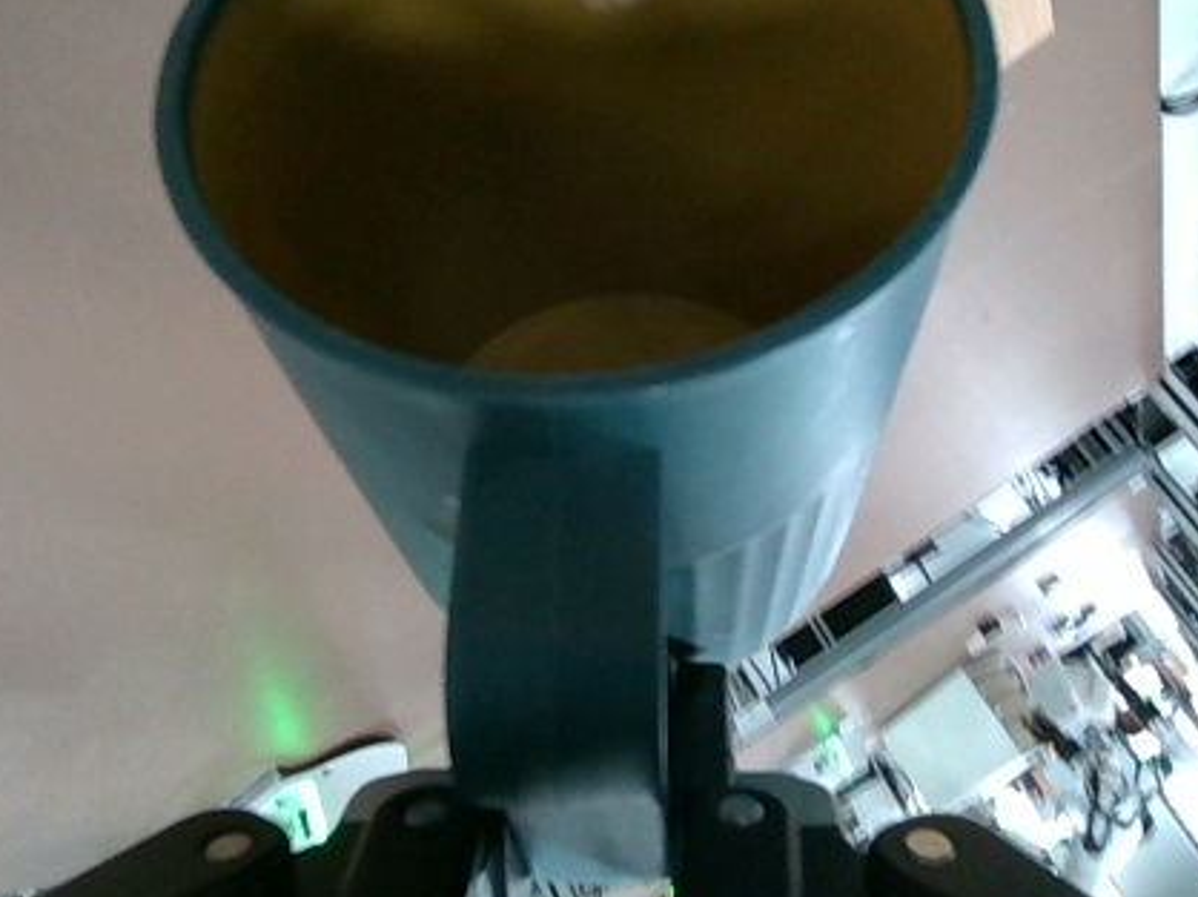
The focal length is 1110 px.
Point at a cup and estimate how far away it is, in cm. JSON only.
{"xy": [583, 270], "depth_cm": 18.9}
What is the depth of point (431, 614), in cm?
95.5
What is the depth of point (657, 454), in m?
0.098
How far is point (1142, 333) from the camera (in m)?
1.377
